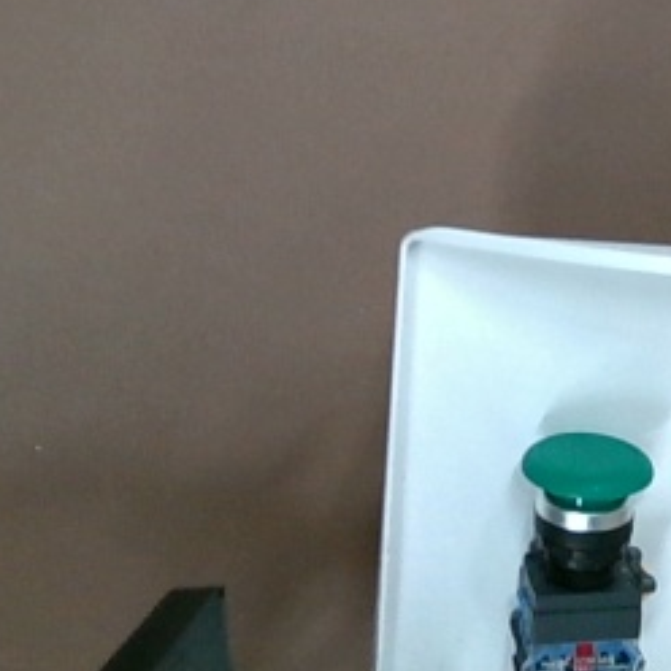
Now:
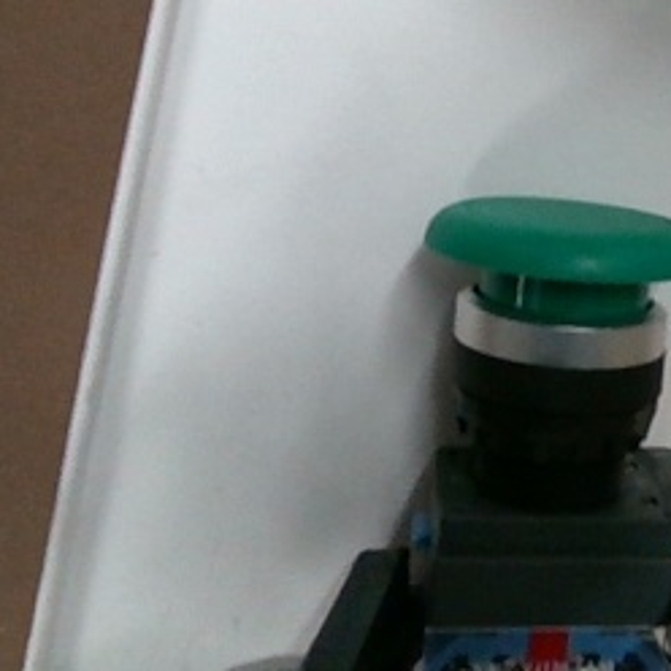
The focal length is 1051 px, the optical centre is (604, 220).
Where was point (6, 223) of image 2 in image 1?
[229, 387]
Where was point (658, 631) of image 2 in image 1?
moved
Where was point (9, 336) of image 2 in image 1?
[236, 449]
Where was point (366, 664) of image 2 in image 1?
on the gripper
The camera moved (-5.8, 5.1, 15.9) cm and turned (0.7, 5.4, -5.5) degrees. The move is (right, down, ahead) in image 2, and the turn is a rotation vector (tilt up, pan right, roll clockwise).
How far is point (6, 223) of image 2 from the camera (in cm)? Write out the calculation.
In image 1: (229, 387)
Lens distortion: small
Without the rotation = (229, 387) rotated by (-0.7, -5.4, 5.5) degrees = (97, 364)
Shift in y = 364 - 223 = 141 px
Pixels from centre = 364 - 220 = 144 px
Depth = (focal length * move down - pixels from centre * move ahead) / shift = (1051 * 5.1 - 144 * 15.9) / 141 = (5360.1 - 2289.6) / 141 = 3070.5 / 141 = 21.8 cm
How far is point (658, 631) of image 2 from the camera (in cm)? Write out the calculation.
In image 1: it moved, so can't triangulate
Estimated depth ≈ 13.8 cm
